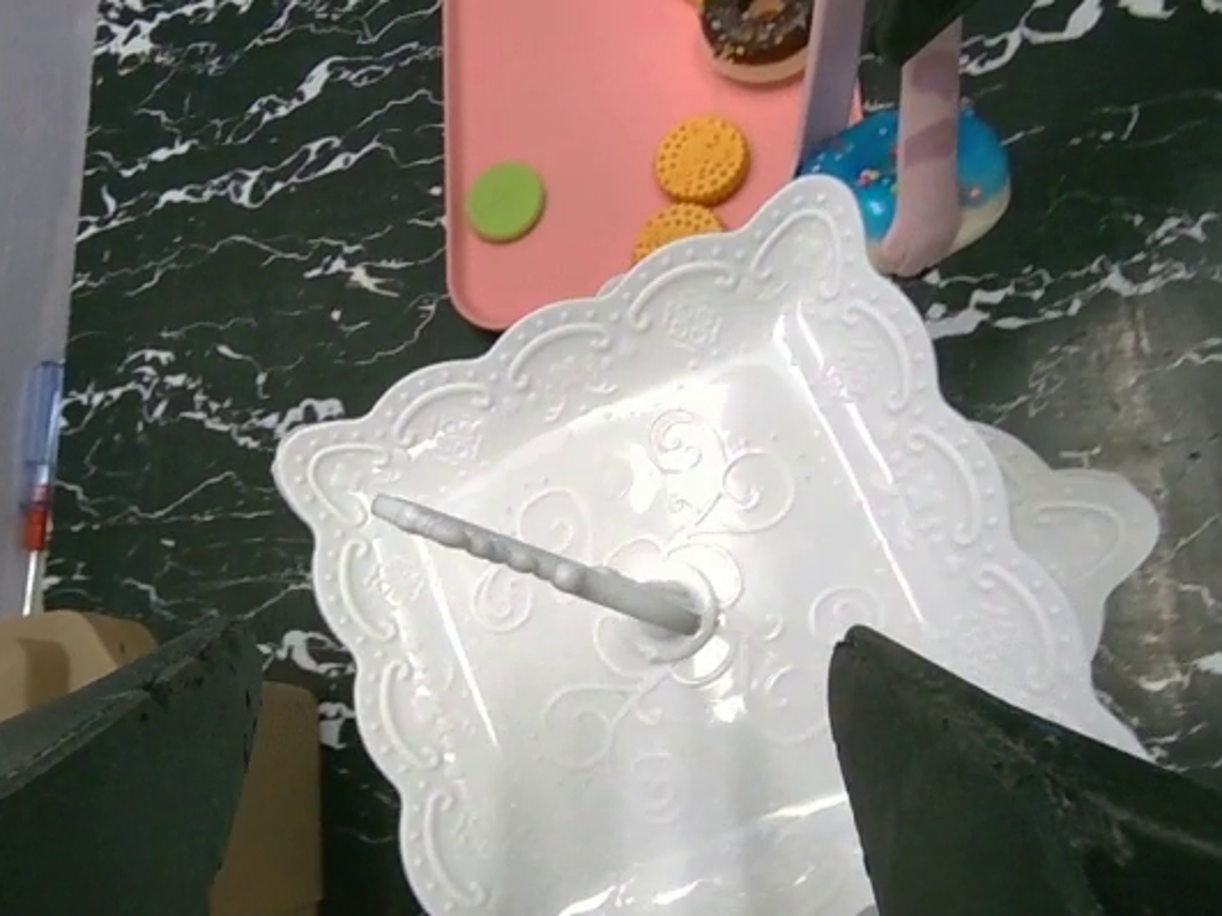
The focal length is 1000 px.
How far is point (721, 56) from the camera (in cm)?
50.3
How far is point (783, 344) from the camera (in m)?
0.219
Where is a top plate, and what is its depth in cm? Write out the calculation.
Pixel: (700, 431)
Opposite edges: (385, 772), (994, 467)
Apparent size = √((994 − 385)² + (772 − 467)²) = 681 px
Actual size ≈ 14.4 cm
Distance from the camera = focal length × actual size ÷ apparent size = 1000 × 14.4 ÷ 681 = 21.1 cm
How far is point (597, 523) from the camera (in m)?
0.227
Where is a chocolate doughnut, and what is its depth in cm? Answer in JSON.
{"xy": [755, 12], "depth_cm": 49.6}
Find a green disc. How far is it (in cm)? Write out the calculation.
Pixel: (505, 196)
Opposite edges: (475, 231), (536, 171)
Apparent size = √((536 − 475)² + (231 − 171)²) = 86 px
Actual size ≈ 4.6 cm
Distance from the camera = focal length × actual size ÷ apparent size = 1000 × 4.6 ÷ 86 = 53.5 cm
